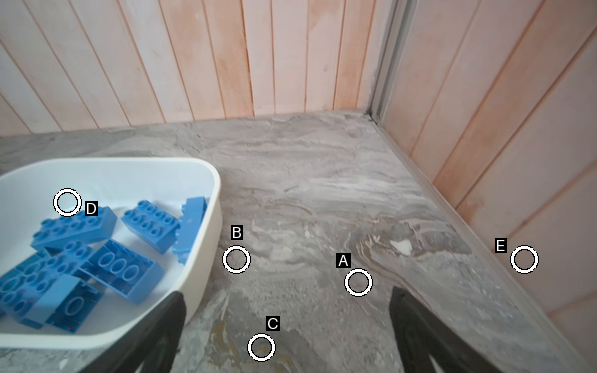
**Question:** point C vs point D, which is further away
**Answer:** Point D

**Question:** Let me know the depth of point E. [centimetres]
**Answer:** 23.0 cm

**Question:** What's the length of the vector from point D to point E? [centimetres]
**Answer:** 54.1 cm

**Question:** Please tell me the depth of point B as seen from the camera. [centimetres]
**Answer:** 21.6 cm

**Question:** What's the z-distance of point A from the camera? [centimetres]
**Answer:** 19.9 cm

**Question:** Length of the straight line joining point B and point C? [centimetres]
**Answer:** 7.6 cm

